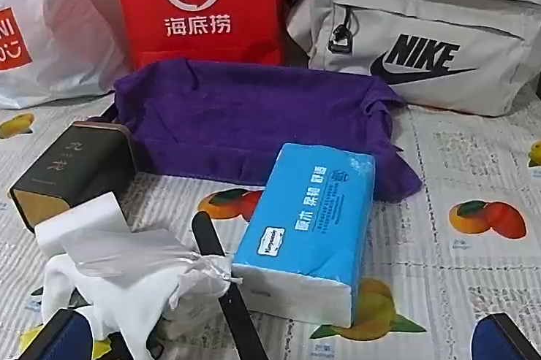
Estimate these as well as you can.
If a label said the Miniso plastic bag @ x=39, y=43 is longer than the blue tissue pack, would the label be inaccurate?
no
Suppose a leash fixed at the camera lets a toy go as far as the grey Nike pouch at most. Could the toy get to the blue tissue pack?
yes
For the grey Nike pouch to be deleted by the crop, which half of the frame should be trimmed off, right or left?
right
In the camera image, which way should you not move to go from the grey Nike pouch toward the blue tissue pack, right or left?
right
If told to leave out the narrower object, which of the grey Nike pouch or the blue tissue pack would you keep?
the grey Nike pouch
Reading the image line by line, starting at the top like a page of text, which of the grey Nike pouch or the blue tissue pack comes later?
the blue tissue pack
